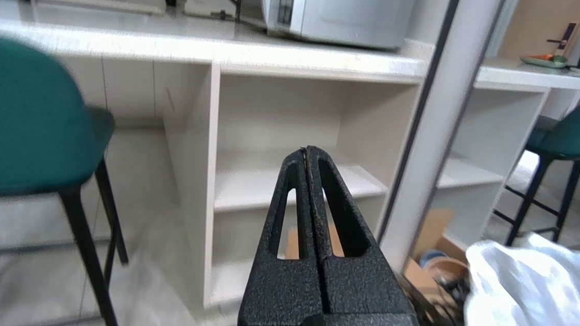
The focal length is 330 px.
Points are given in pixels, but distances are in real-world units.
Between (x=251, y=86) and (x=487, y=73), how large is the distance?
2.467 ft

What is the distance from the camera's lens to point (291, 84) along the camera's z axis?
1.142m

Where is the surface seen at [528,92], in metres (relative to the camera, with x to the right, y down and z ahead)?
(0.905, -0.268, 1.293)

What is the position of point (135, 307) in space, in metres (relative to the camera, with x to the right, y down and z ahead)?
(-0.504, 0.471, 1.048)

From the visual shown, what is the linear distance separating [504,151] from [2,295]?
1.893 m

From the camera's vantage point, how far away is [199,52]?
0.649 meters

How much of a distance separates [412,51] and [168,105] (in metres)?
1.355

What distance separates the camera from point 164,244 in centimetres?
133.7

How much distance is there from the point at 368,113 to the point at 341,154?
0.201 m

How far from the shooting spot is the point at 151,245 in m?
1.321

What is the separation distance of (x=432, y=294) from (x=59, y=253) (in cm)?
130.1

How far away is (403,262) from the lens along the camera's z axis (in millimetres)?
1059

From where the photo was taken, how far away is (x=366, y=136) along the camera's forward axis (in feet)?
3.750

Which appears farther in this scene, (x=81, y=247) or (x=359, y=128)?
(x=359, y=128)

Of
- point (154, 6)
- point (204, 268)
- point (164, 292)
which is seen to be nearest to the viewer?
point (204, 268)

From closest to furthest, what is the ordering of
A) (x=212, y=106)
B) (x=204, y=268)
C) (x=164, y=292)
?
(x=212, y=106)
(x=204, y=268)
(x=164, y=292)

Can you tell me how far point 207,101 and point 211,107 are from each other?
4.0 centimetres

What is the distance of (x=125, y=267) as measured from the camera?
1.198 m

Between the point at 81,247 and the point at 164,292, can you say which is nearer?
the point at 81,247

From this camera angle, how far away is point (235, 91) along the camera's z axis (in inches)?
42.66

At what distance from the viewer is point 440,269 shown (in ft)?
3.950

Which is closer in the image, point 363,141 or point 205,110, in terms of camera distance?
point 205,110

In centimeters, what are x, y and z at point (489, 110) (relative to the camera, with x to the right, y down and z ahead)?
(84.1, -22.2, 143.5)
